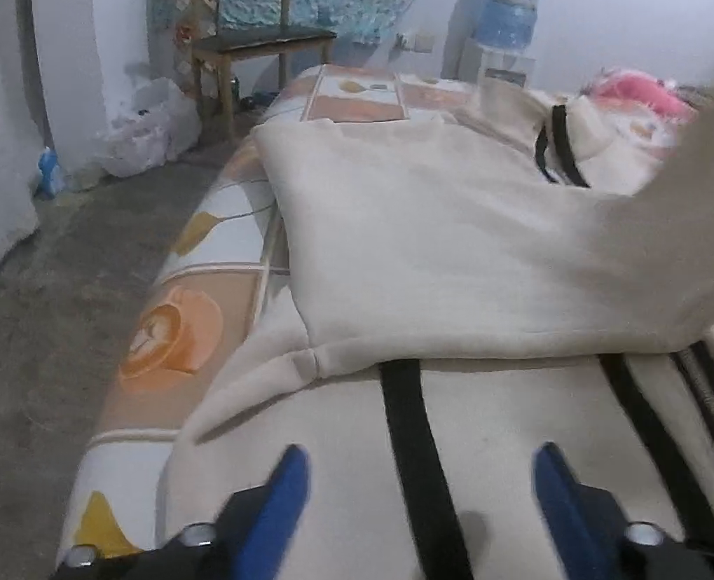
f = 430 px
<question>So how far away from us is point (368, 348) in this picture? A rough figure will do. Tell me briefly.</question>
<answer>Looks like 0.18 m.</answer>
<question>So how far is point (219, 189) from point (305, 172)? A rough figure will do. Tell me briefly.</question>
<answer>I'd say 0.07 m.</answer>
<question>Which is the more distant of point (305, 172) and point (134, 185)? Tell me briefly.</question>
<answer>Point (134, 185), it's more distant.</answer>
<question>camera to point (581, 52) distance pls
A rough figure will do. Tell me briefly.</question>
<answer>It's about 1.68 m away.</answer>
